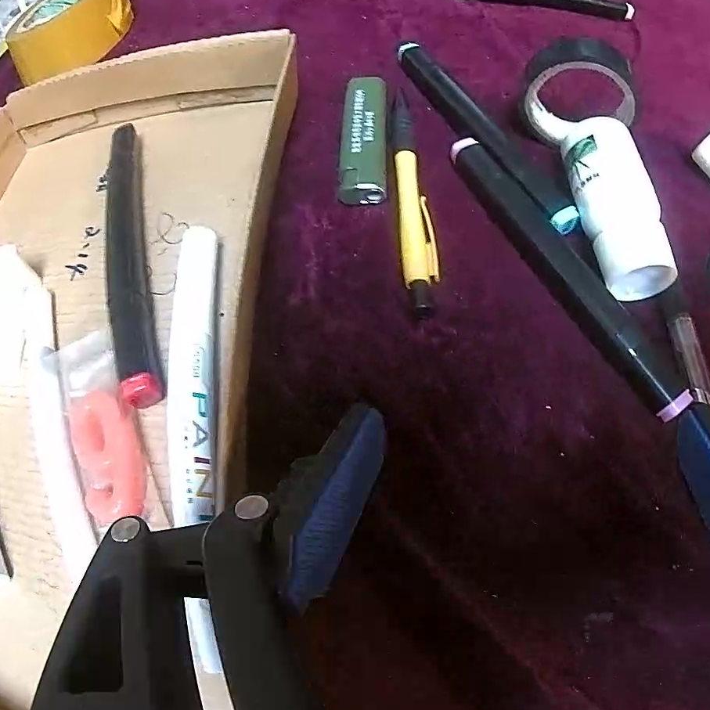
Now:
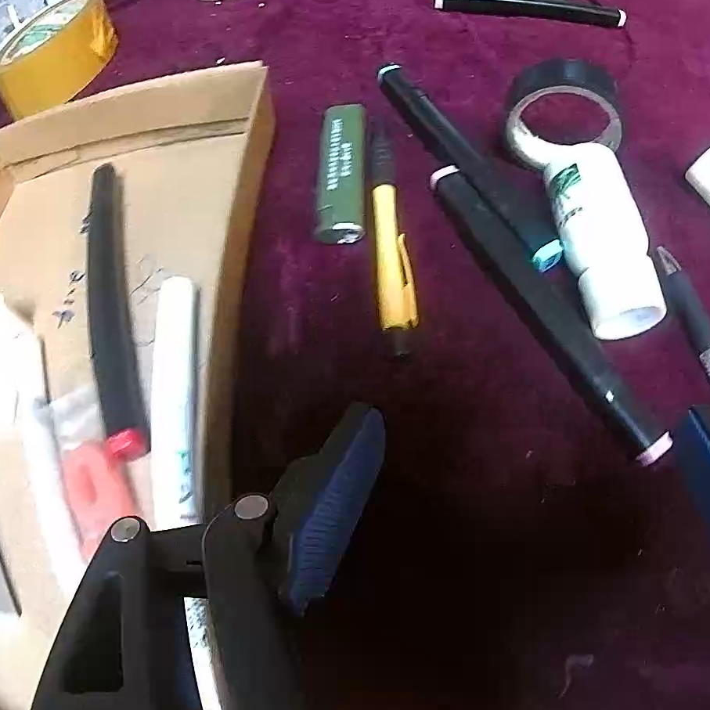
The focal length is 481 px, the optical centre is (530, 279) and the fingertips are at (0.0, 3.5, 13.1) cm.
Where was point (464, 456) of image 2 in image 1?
[481, 410]
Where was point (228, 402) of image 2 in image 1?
[247, 353]
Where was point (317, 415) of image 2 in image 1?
[336, 366]
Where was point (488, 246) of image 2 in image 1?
[507, 209]
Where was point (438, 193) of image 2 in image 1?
[459, 161]
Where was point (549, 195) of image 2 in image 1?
[565, 165]
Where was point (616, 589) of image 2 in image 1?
[634, 546]
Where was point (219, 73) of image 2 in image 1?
[247, 38]
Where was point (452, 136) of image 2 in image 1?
[471, 109]
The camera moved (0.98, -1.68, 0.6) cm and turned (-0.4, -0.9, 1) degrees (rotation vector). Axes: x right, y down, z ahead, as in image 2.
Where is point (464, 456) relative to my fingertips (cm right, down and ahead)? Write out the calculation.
Match in image 1: (481, 410)
Lens distortion: too large to triangulate
Depth ~ 15.4 cm
Right of the camera ~ -2.2 cm
Down from the camera ~ 6.0 cm
From the fingertips = (right, down, depth) - fingertips = (-2.2, 6.0, 15.4) - (0.0, 3.5, 13.1) = (-2.2, 2.5, 2.3) cm
Between the fingers? no
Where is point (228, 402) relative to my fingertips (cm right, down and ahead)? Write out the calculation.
Match in image 1: (247, 353)
Lens distortion: too large to triangulate
Depth ~ 12.9 cm
Right of the camera ~ -9.7 cm
Down from the camera ~ 4.0 cm
From the fingertips = (right, down, depth) - fingertips = (-9.7, 4.0, 12.9) - (0.0, 3.5, 13.1) = (-9.7, 0.5, -0.2) cm
Between the fingers? no
